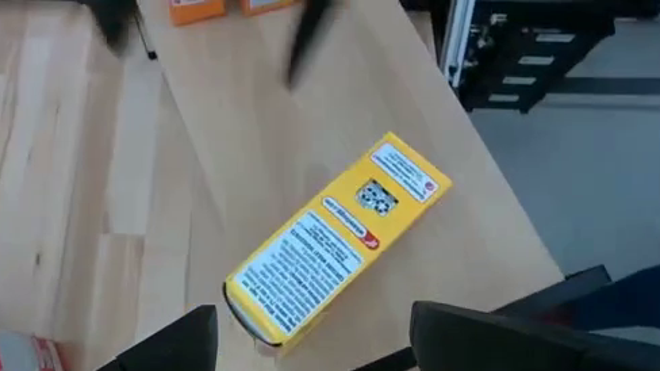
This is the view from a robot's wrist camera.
How far is it from the fingertips to the yellow box located at [336, 253]? Something like 4.2 in.
